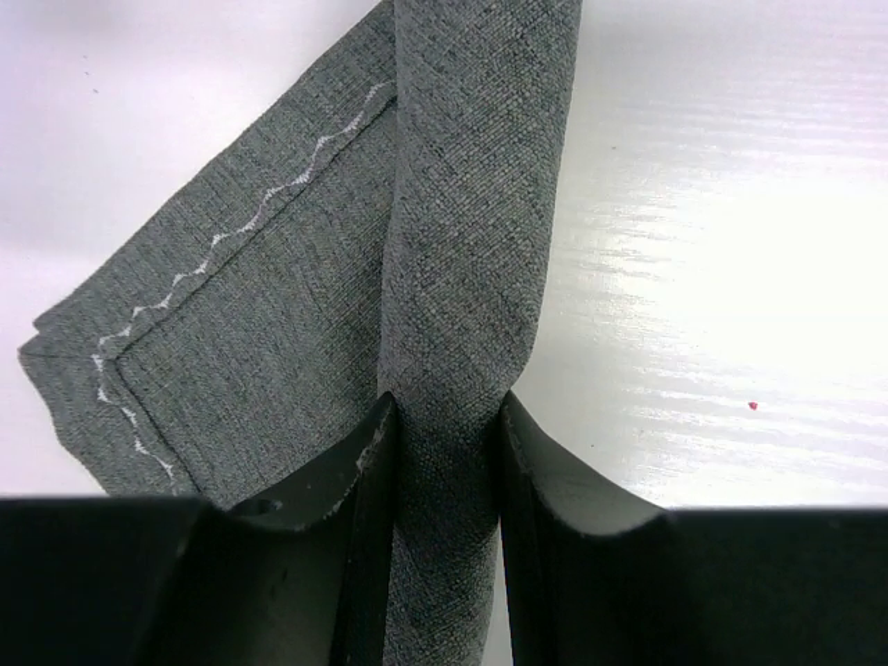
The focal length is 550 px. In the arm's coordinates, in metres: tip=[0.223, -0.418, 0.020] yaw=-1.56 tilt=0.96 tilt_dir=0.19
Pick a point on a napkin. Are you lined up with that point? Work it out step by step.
Napkin: pixel (458, 250)
Going straight down, the gripper lands at: (445, 402)
Offset right in the image ≈ 0.009 m
Offset up in the image ≈ 0.036 m
Image right, in the arm's axes = (cos(yaw), sin(yaw)) = (cos(-1.56), sin(-1.56)) = (0.011, -1.000)
Image up, in the arm's axes = (-sin(yaw), cos(yaw)) = (1.000, 0.011)
Move = offset right × image right + offset up × image up = 0.009 × (0.011, -1.000) + 0.036 × (1.000, 0.011) = (0.036, -0.009) m
New position = tip + move = (0.223, -0.418) + (0.036, -0.009) = (0.259, -0.427) m
Length of the move = √(0.036² + (-0.009)²) = 0.037 m
Lined up (within 0.02 m)? 0.037 ≥ 0.02, so no
